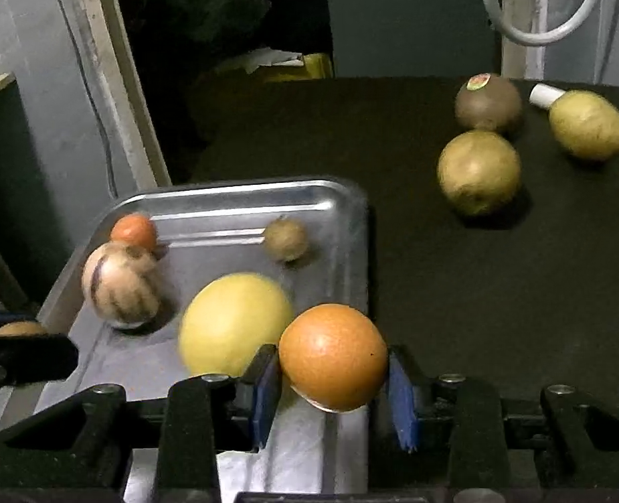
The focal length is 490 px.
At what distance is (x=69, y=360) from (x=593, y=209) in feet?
1.08

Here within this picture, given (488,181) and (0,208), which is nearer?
(488,181)

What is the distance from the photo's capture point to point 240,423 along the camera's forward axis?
4.04 inches

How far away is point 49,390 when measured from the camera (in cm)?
25.9

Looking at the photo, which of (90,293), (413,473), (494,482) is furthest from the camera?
(90,293)

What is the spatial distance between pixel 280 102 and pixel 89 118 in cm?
58.4

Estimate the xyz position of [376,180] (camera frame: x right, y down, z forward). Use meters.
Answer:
(0.050, -0.053, 0.370)

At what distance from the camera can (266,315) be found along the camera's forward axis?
0.727 feet

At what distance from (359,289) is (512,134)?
229 millimetres

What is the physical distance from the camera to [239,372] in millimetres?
216

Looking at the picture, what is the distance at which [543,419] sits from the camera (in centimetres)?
8.5

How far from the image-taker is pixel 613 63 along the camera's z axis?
592 millimetres

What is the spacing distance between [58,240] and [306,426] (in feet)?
3.65

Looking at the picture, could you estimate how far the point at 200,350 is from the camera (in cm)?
21.8

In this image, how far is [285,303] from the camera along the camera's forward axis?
0.23 meters

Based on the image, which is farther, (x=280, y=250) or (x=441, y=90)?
(x=441, y=90)

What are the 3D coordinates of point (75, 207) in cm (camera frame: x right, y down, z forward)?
(-54.0, -9.7, 106.3)

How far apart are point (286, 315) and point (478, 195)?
0.475 feet

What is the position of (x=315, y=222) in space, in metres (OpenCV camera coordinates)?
(0.004, -0.020, 0.343)

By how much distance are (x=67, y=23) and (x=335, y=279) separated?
78.7 centimetres

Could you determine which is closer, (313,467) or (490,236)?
(313,467)

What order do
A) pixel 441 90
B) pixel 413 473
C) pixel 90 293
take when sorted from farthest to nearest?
pixel 441 90 → pixel 90 293 → pixel 413 473

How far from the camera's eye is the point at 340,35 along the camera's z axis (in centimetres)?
109.4
